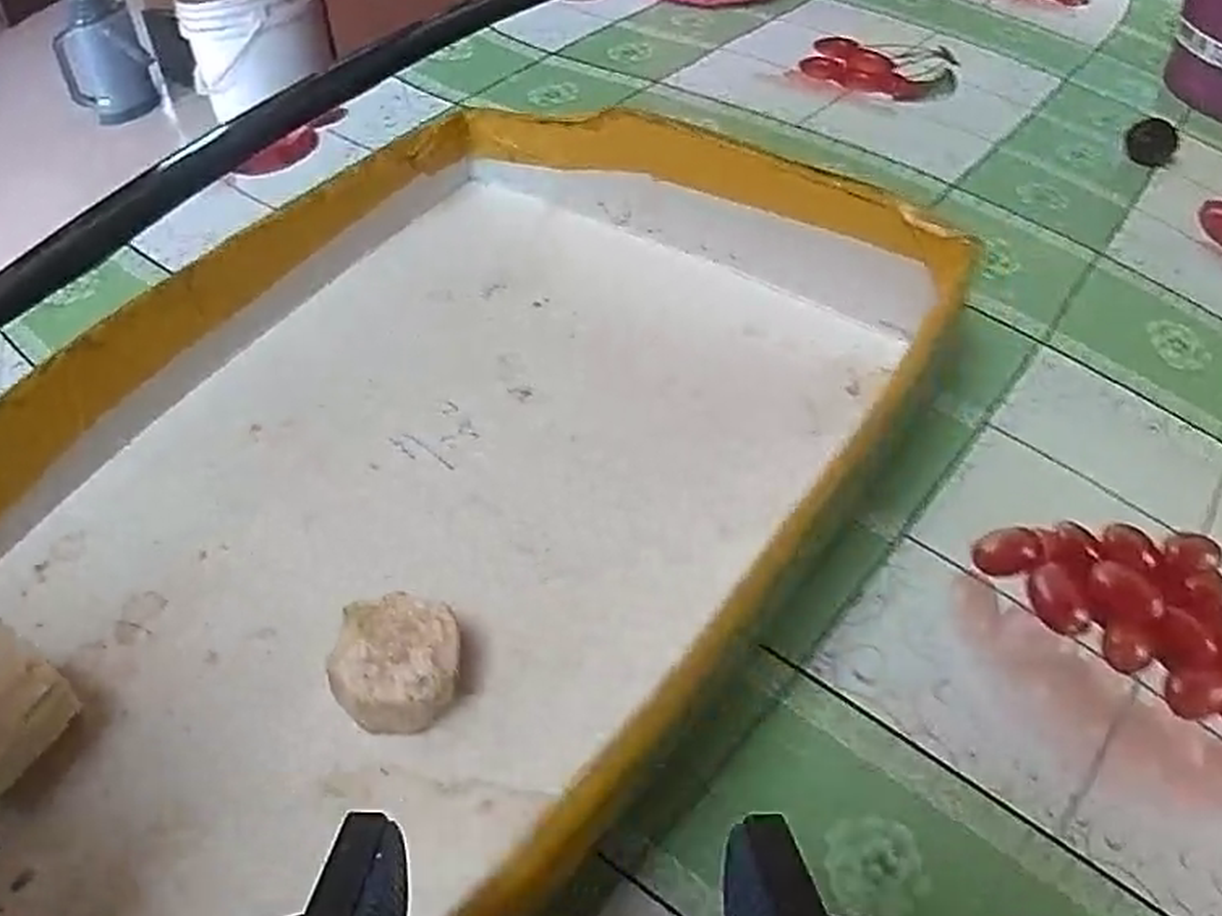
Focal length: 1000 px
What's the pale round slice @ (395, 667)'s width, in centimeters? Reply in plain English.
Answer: For the pale round slice @ (395, 667), the width is 2.8 centimetres.
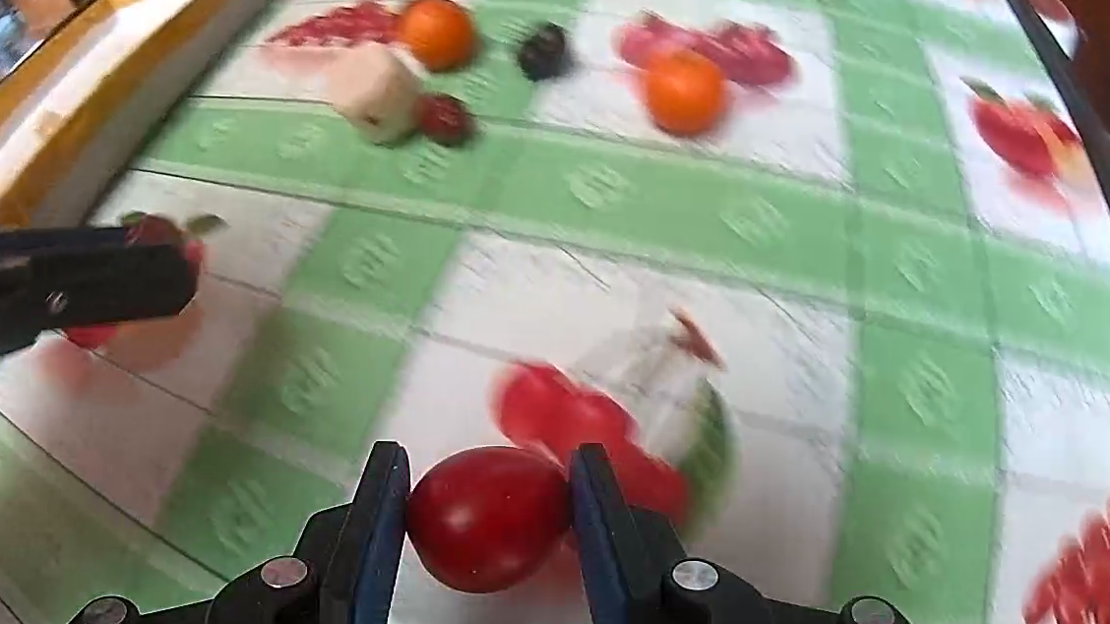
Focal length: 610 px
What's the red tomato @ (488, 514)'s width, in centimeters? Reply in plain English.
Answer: For the red tomato @ (488, 514), the width is 3.2 centimetres.
